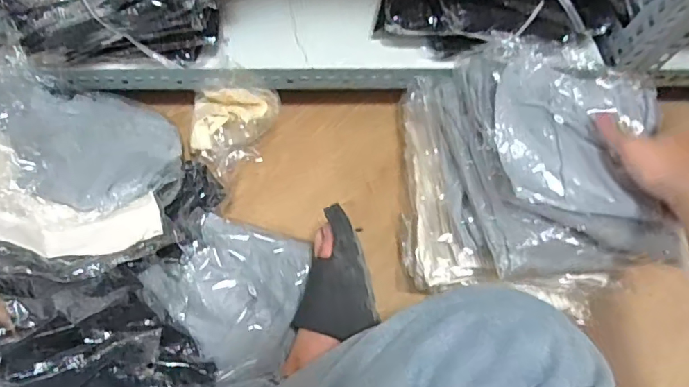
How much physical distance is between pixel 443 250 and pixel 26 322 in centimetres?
44.8

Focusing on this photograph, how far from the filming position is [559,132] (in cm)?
62.5

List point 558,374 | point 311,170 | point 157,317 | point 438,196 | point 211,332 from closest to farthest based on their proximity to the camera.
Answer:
point 558,374 < point 157,317 < point 211,332 < point 438,196 < point 311,170

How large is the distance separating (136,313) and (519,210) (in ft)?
1.332

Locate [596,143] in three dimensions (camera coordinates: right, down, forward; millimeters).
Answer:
(271, -55, 632)

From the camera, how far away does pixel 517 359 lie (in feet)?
1.284

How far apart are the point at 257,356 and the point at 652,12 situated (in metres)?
0.650

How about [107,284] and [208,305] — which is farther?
[208,305]

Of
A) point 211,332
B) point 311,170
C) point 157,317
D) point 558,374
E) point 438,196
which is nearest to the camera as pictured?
point 558,374

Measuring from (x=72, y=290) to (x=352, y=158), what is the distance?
419mm

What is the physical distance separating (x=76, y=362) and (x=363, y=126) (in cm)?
51.6

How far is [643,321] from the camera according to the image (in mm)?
689

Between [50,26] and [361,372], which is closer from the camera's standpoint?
[361,372]

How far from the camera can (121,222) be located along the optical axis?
0.568m

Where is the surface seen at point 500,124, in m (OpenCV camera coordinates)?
(0.166, -0.076, 0.612)

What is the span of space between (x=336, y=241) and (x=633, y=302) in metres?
0.389

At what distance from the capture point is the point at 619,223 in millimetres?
577

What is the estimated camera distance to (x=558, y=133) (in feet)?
2.044

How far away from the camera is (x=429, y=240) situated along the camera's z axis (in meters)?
0.633

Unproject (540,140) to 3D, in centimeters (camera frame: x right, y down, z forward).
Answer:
(20.5, -5.7, 60.4)

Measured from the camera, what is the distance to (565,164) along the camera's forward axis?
0.600 metres

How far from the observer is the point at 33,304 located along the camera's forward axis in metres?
0.427

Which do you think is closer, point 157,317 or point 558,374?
point 558,374
